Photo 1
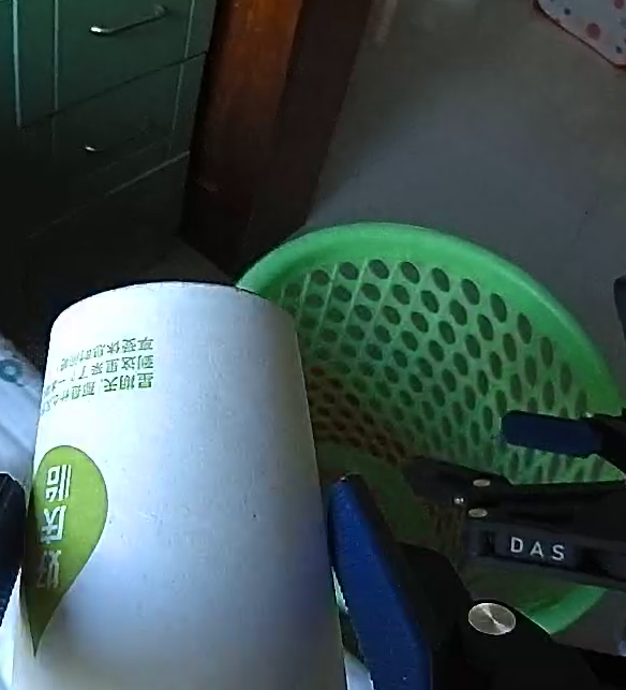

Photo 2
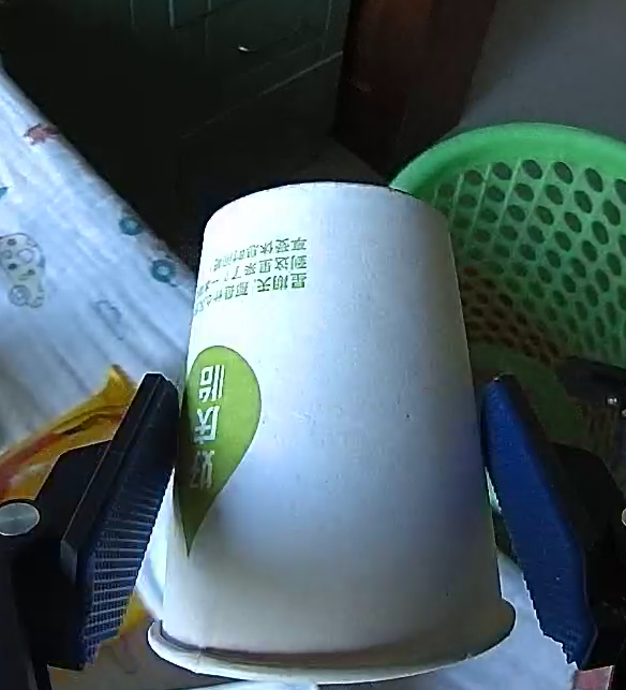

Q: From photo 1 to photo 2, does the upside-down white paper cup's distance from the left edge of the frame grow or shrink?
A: grow
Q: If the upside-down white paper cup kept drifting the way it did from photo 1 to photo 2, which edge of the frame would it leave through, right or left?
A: right
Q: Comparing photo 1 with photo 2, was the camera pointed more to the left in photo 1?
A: no
